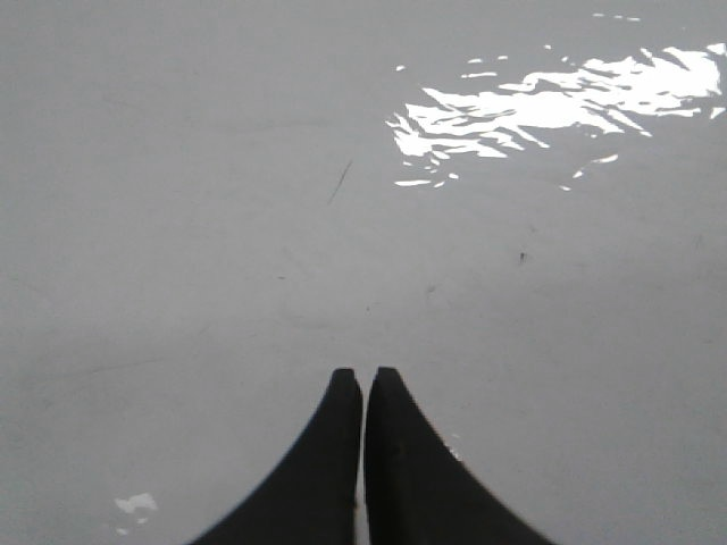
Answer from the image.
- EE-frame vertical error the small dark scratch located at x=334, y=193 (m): 0.022 up
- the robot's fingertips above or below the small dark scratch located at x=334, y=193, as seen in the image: below
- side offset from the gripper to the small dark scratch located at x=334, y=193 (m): 0.009 left
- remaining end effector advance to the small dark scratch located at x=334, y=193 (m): 0.091
